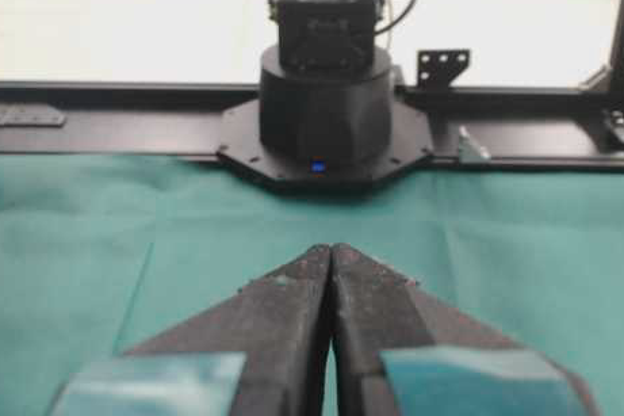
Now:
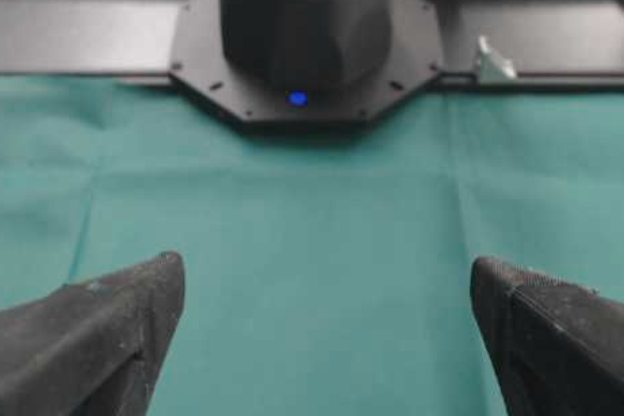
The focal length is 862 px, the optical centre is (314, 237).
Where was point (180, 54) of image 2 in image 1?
[226, 140]
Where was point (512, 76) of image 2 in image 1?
[487, 158]
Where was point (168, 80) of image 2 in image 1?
[216, 158]
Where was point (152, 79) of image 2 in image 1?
[204, 157]
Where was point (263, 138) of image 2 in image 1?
[290, 197]
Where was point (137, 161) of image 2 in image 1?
[191, 211]
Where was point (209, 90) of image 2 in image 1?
[249, 162]
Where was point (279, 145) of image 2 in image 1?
[303, 202]
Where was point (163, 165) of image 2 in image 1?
[211, 214]
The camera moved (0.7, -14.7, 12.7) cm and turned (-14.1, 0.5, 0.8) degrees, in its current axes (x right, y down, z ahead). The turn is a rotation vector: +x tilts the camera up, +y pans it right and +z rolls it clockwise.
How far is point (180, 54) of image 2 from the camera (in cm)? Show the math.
In image 1: (226, 140)
Lens distortion: small
With the camera's turn undone = (226, 140) rotated by (14.1, -0.5, -0.8) degrees = (210, -84)
Parallax in y = -84 - 54 = -138 px
Pixels from centre = -84 - 237 = -321 px
Depth = (focal length · move down - pixels from centre · move ahead) / parallax = (862 · (-14.7) - (-321) · 12.7) / (-138) = (-12671.4 - (-4076.7)) / (-138) = -8594.7 / (-138) = 62.3 cm
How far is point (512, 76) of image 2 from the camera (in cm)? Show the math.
In image 1: (487, 158)
Lens distortion: small
With the camera's turn undone = (487, 158) rotated by (14.1, -0.5, -0.8) degrees = (486, -68)
Parallax in y = -68 - 76 = -144 px
Pixels from centre = -68 - 237 = -305 px
Depth = (focal length · move down - pixels from centre · move ahead) / parallax = (862 · (-14.7) - (-305) · 12.7) / (-144) = (-12671.4 - (-3873.5)) / (-144) = -8797.9 / (-144) = 61.1 cm
